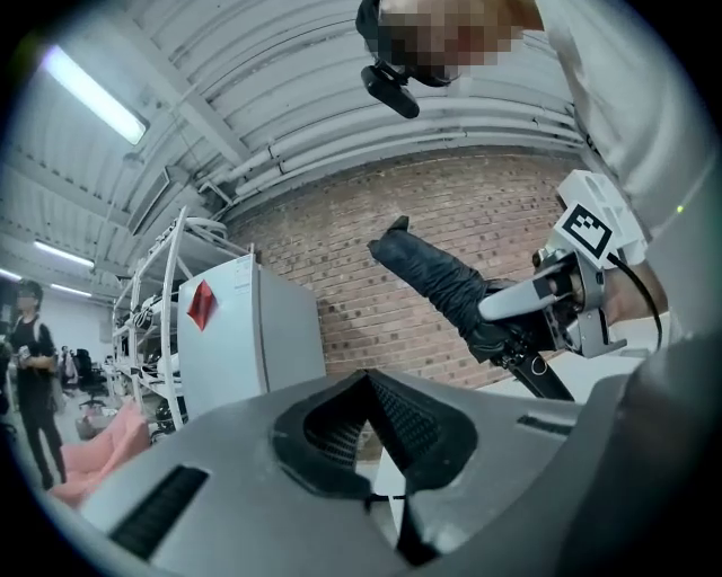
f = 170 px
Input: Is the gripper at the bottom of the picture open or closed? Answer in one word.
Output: Closed
Input: What's the range from the camera to the spot at pixel [428, 145]? Give it in centimeters.
Output: 120.1 cm
Input: Of the umbrella @ [434, 277] and the spot at pixel [283, 345], which is a longer way from the camera?
Output: The spot at pixel [283, 345]
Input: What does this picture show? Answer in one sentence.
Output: A fisheye view from a gripper shows a person in a headset with a folded black umbrella by a brick wall, with a white fridge, shelves and another person in the background.
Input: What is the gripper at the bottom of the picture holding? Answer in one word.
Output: Nothing
Input: What distance separates the spot at pixel [283, 345] from the umbrella @ [434, 277]? Give it in centimeters.
Output: 62.3 cm
Input: How much distance separates the camera from the spot at pixel [490, 185]? Give it in centimeters.
Output: 102.9 cm
